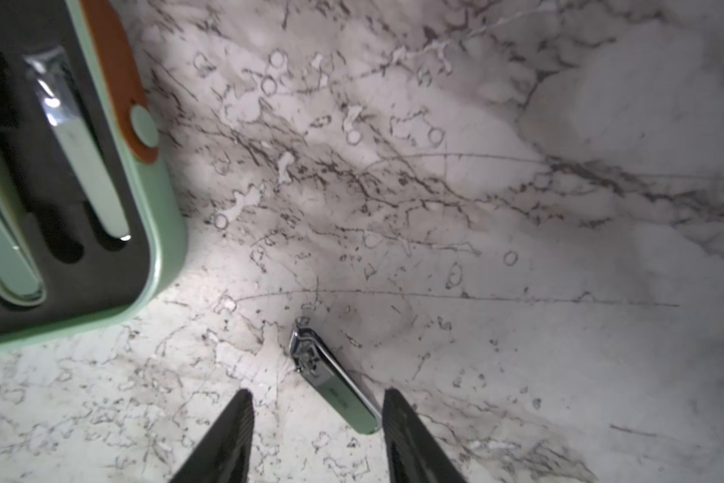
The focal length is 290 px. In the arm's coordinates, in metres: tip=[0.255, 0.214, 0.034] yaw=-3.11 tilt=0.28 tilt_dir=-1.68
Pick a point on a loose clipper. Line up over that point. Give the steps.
Loose clipper: pixel (332, 379)
Spot straight below the gripper: (320, 378)
Offset right in the picture ≈ 0.005 m
Offset up in the picture ≈ 0.000 m
Picture right, in the arm's axes = (cos(yaw), sin(yaw)) = (cos(-3.11), sin(-3.11)) = (-1.000, -0.032)
Picture up, in the arm's axes = (-sin(yaw), cos(yaw)) = (0.032, -1.000)
Move = offset right · picture right + offset up · picture up = 0.005 · (-1.000, -0.032) + 0.000 · (0.032, -1.000) = (-0.005, 0.000) m
New position = tip + move = (0.255, 0.214) + (-0.005, 0.000) = (0.250, 0.214) m
Distance to move = √((-0.005)² + 0.000²) = 0.005 m
Lined up to begin with (within 0.02 m)? 0.005 < 0.02, so yes
